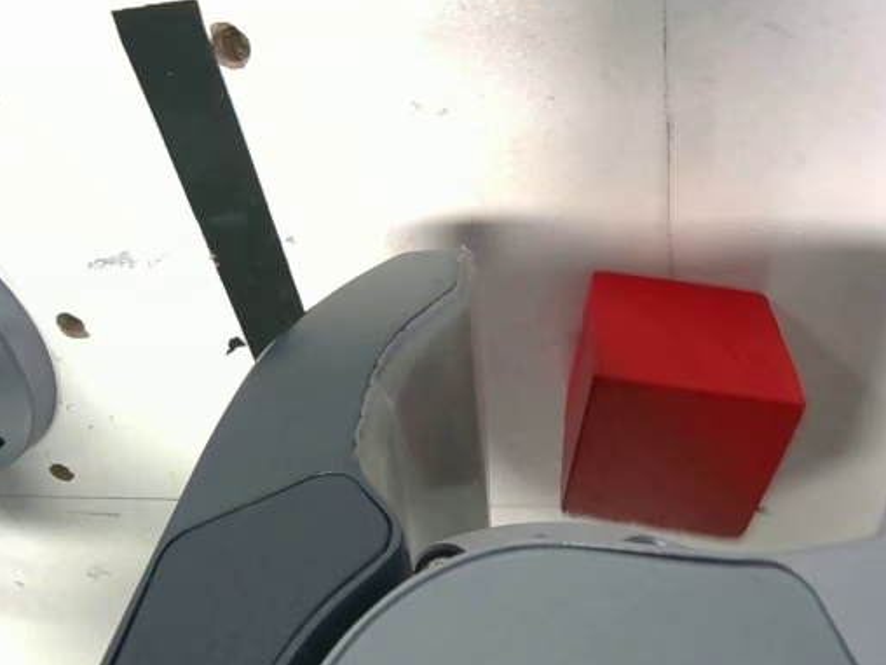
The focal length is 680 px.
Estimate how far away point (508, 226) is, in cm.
15.4
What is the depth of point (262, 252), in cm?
16.8
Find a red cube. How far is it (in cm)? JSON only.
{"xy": [686, 397], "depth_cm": 12.4}
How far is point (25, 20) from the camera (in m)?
0.14
